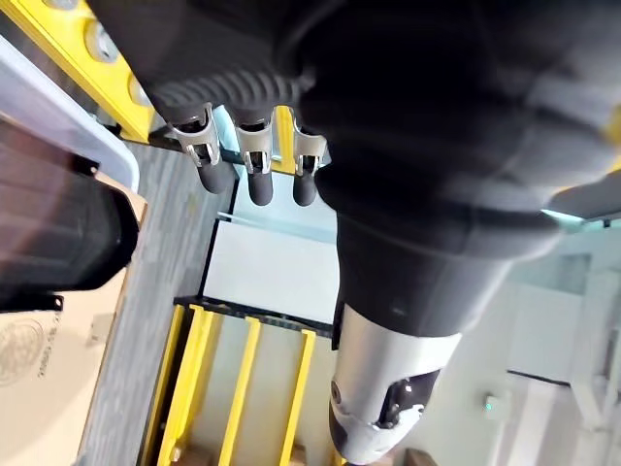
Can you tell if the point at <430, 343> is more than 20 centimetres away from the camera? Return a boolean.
False
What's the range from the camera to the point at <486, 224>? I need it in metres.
It's roughly 0.055 metres from the lens.
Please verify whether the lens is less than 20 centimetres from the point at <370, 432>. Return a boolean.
True
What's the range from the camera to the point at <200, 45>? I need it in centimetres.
Close to 6.6 centimetres.
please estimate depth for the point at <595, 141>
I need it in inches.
Estimated at 1.9 inches.
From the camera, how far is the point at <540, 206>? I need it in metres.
About 0.058 metres.
